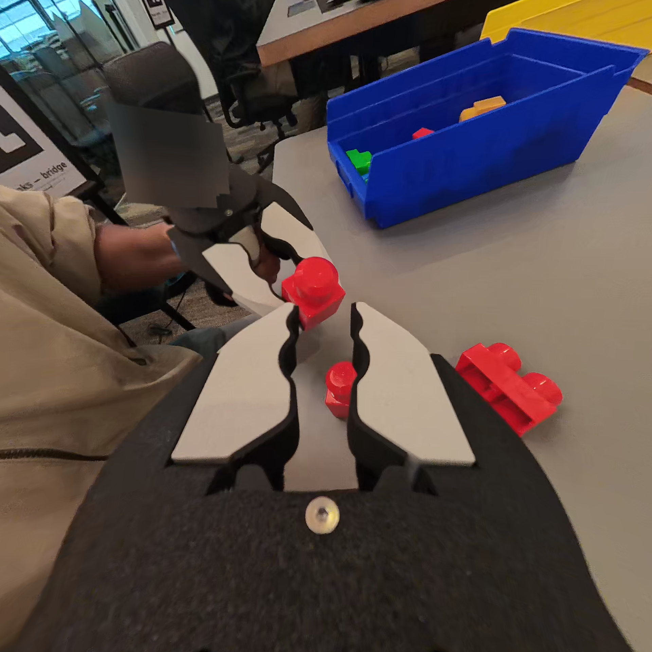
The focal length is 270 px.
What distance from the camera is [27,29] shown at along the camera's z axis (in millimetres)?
3027

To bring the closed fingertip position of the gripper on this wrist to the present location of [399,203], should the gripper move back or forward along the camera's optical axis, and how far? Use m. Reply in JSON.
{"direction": "forward", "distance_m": 0.196}

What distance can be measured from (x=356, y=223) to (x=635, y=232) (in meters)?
0.297

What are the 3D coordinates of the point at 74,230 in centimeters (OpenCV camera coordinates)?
(-31.8, -12.0, 34.5)

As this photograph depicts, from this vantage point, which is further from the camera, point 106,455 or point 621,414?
point 106,455

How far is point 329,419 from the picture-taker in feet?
0.794

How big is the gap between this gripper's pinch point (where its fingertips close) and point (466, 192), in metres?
0.318

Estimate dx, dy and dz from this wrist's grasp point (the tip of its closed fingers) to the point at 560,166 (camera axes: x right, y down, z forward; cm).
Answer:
(30.1, -19.6, 20.8)

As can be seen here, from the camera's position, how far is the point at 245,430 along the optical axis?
0.224 ft

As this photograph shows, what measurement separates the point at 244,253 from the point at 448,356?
7.69 inches

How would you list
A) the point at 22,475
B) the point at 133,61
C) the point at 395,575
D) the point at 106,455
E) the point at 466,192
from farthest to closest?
1. the point at 466,192
2. the point at 106,455
3. the point at 22,475
4. the point at 133,61
5. the point at 395,575

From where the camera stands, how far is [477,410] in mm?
74

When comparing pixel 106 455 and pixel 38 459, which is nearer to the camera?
pixel 38 459

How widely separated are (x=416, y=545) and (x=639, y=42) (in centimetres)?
79.3

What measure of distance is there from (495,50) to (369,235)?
1.114ft

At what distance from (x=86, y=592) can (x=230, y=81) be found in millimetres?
2214

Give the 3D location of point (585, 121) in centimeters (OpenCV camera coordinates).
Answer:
(28.9, -22.9, 30.5)

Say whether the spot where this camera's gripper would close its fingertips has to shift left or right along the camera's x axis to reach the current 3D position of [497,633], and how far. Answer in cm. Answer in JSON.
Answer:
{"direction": "right", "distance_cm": 2.4}

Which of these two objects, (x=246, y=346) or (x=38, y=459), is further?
(x=38, y=459)

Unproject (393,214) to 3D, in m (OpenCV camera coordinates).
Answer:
(0.087, -0.144, 0.352)

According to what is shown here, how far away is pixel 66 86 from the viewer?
3.042 metres

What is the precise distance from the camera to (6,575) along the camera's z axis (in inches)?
7.52

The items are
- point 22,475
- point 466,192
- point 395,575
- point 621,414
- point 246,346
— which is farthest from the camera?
point 466,192

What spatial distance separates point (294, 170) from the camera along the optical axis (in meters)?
0.534

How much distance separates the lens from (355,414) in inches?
2.87

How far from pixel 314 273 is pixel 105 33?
5.155 metres

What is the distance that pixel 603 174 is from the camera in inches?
12.88
